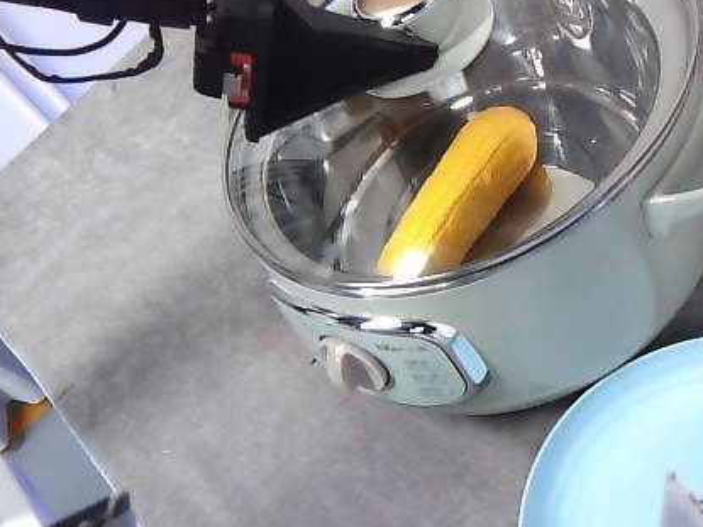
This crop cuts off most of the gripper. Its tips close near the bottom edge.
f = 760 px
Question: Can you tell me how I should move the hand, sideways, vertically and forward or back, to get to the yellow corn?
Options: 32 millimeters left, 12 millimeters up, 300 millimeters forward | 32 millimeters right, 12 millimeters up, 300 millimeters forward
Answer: 32 millimeters right, 12 millimeters up, 300 millimeters forward

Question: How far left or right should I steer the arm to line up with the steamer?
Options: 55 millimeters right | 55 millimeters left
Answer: 55 millimeters right

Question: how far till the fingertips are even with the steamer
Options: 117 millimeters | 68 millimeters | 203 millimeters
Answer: 203 millimeters

